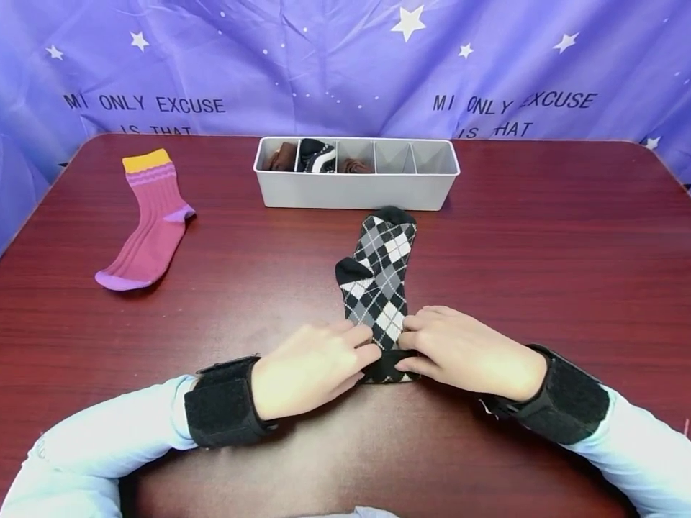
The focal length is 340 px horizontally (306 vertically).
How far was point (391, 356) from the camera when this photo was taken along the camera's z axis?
0.354 m

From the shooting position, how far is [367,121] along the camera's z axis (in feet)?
1.934

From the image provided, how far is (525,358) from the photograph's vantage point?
277 millimetres

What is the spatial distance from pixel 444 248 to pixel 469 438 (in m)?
0.253

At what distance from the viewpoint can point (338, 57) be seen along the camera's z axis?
1.581 ft

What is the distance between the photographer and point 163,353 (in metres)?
0.370

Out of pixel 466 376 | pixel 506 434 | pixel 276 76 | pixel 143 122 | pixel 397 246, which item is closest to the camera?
pixel 466 376

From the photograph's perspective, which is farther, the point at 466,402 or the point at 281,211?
the point at 281,211

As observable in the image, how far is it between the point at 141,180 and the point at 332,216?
31.4 centimetres

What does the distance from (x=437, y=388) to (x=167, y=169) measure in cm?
53.0

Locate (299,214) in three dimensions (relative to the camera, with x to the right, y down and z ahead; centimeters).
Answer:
(-6.9, -7.5, 50.3)

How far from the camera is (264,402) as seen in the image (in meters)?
0.251

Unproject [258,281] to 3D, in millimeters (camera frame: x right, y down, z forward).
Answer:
(-113, 32, 431)

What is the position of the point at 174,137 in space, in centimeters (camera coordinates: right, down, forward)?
(-31.7, -25.1, 61.1)

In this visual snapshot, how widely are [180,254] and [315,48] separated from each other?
371mm

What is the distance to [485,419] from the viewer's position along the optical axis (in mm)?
351

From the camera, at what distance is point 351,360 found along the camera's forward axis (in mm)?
277

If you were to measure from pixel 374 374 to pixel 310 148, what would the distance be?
35.6 cm

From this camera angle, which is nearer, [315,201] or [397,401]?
[397,401]

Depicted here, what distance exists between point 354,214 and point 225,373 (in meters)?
0.316

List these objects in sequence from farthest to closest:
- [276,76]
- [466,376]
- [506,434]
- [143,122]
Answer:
1. [143,122]
2. [276,76]
3. [506,434]
4. [466,376]

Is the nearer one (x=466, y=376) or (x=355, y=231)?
(x=466, y=376)

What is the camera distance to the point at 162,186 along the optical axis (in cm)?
51.6
